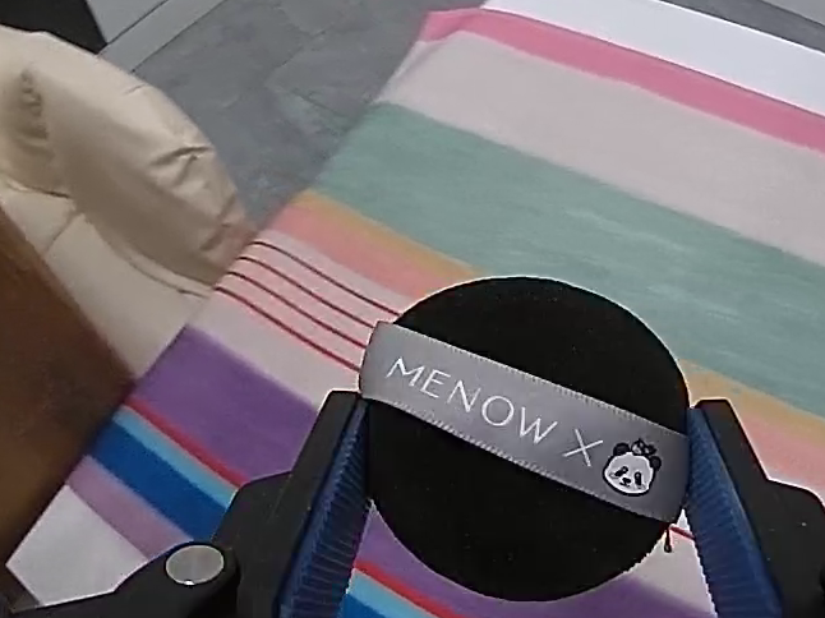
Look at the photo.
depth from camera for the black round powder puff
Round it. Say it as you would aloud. Four inches
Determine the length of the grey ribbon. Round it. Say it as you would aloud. Two inches
